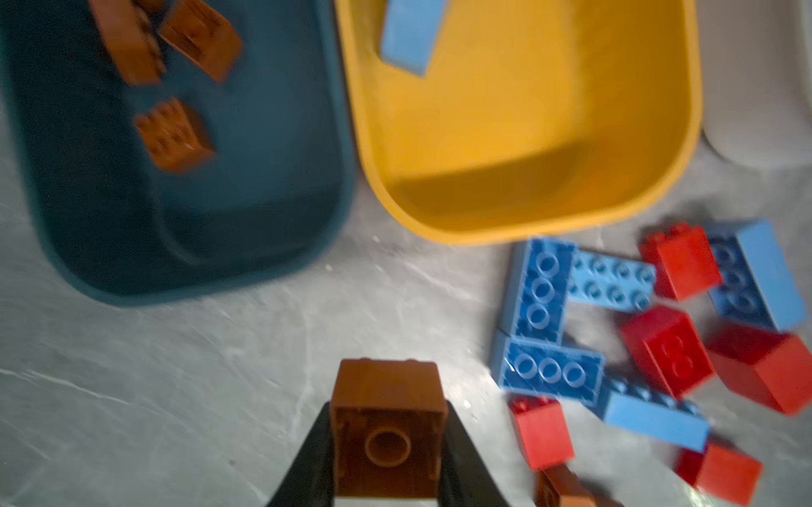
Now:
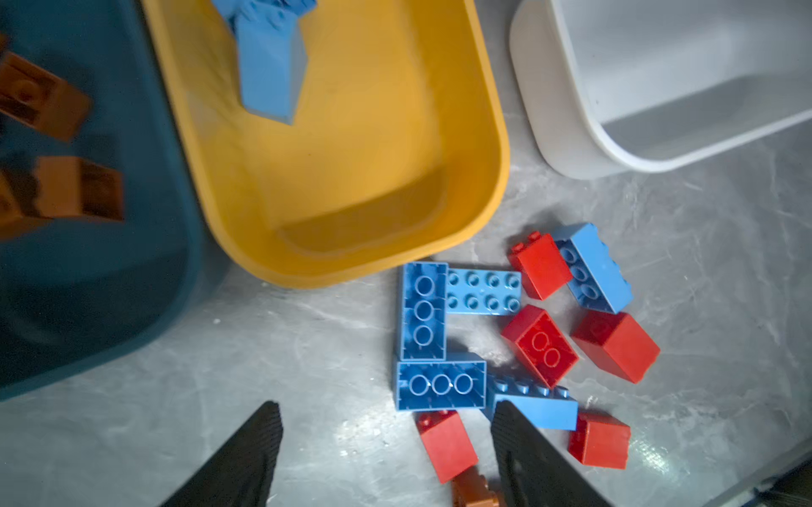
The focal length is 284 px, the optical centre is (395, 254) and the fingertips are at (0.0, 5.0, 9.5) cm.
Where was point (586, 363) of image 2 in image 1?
[716, 381]
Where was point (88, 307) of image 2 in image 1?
[228, 236]
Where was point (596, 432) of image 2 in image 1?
[717, 460]
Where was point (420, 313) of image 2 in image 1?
[538, 293]
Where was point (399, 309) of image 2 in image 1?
[512, 285]
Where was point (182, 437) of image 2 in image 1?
[287, 369]
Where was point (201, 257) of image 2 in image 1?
[352, 198]
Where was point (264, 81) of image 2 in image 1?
[409, 26]
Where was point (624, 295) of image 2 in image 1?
[793, 312]
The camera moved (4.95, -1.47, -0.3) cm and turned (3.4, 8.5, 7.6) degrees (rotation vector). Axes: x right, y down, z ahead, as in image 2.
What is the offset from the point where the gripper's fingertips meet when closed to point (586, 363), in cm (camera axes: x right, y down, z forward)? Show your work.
Match in image 1: (716, 381)
Lens distortion: small
Corrected for the turn = (716, 381) rotated by (-3.4, -8.5, -7.6) degrees = (651, 346)
Shift in x = 651 − 586 = 65 px
Pixels from centre = 651 − 395 = 256 px
Depth = (focal length × move right − pixels from centre × move ahead) ÷ shift = (284 × 4.95 − 256 × (-0.3)) ÷ 65 = (1405.8 − (-76.8)) ÷ 65 = 1482.6 ÷ 65 = 22.8 cm
Right of the camera ≈ 15.4 cm
Down from the camera ≈ 8.3 cm
From the fingertips = (right, down, depth) − fingertips = (15.4, 8.3, 22.8) − (0.0, 5.0, 9.5) = (15.4, 3.3, 13.3) cm
Between the fingers? no
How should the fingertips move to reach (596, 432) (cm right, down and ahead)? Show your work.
Match in image 1: (717, 460)
Lens distortion: small
Corrected for the turn = (717, 460) rotated by (-3.4, -8.5, -7.6) degrees = (665, 416)
Shift in x = 665 − 596 = 69 px
Pixels from centre = 665 − 395 = 270 px
Depth = (focal length × move right − pixels from centre × move ahead) ÷ shift = (284 × 4.95 − 270 × (-0.3)) ÷ 69 = (1405.8 − (-81)) ÷ 69 = 1486.8 ÷ 69 = 21.5 cm
Right of the camera ≈ 15.3 cm
Down from the camera ≈ 12.7 cm
From the fingertips = (right, down, depth) − fingertips = (15.3, 12.7, 21.5) − (0.0, 5.0, 9.5) = (15.3, 7.7, 12.0) cm
Between the fingers? no
